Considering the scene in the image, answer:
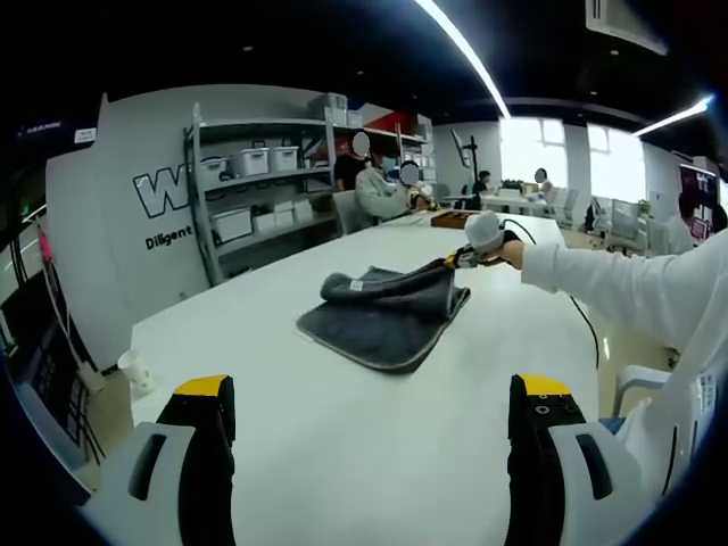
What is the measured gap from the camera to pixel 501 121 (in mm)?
4621

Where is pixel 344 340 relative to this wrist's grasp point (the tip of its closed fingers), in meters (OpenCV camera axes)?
(-0.047, 0.087, 0.351)

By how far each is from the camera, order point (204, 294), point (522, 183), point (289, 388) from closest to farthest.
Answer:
point (289, 388) → point (204, 294) → point (522, 183)

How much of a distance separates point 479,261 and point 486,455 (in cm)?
39.2

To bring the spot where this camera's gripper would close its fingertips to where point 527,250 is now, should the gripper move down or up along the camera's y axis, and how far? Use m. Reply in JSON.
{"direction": "up", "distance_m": 0.092}

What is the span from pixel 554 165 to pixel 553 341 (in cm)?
624.6

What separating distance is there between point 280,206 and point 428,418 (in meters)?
2.559

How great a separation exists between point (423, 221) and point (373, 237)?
50.7cm

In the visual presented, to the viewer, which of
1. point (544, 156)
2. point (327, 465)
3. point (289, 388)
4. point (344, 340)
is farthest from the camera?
point (544, 156)

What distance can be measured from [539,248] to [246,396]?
0.595 metres

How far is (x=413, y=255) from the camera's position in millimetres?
957

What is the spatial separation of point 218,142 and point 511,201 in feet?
12.426

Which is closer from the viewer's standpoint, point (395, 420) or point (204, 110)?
point (395, 420)

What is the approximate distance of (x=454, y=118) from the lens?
5320 millimetres

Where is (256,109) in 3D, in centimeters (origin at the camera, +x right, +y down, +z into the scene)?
(-136.6, -199.6, 220.5)

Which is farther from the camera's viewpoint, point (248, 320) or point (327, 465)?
point (248, 320)

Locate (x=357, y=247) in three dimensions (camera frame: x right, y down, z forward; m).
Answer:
(-0.050, -0.123, 1.150)

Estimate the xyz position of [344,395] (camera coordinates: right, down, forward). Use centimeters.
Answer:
(-3.9, 19.6, 35.0)

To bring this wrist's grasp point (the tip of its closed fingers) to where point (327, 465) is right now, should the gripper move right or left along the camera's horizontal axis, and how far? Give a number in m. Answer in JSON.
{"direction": "left", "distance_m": 0.050}

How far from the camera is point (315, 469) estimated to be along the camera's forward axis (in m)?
0.224

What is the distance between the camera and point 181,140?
1.607 m

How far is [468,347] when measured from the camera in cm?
42.0

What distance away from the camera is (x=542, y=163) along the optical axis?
432.1cm

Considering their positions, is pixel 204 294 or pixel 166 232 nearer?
pixel 204 294

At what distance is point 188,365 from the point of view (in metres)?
0.406

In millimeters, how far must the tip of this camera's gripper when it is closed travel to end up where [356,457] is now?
220

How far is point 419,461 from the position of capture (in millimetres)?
227
